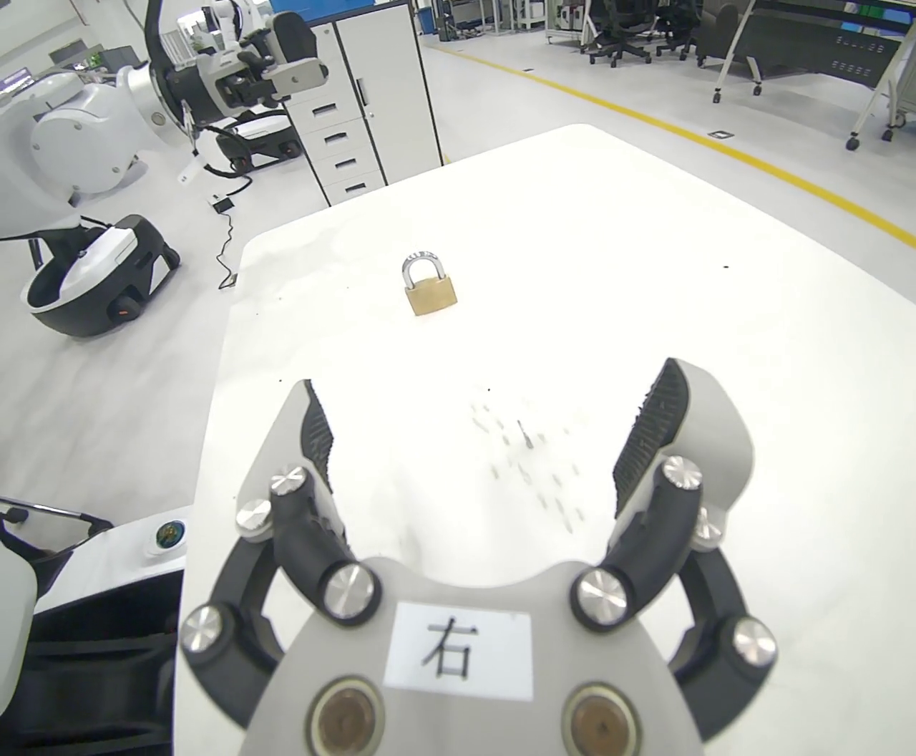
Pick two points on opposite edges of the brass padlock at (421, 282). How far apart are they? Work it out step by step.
Physical size ≈ 3.9 cm
Edges: (405, 288), (446, 275)
Size in pixels = √((446 − 405)² + (288 − 275)²) = 43 px
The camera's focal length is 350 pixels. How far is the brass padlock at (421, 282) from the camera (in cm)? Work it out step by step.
Distance from the camera = focal length × physical size / size in pixels = 350 × 3.9 / 43 = 31.7 cm
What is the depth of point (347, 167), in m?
1.486
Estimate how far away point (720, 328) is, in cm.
24.4
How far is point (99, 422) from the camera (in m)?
1.309
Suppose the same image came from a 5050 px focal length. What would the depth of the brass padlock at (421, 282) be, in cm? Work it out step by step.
Distance from the camera = focal length × physical size / size in pixels = 5050 × 3.9 / 43 = 458.0 cm
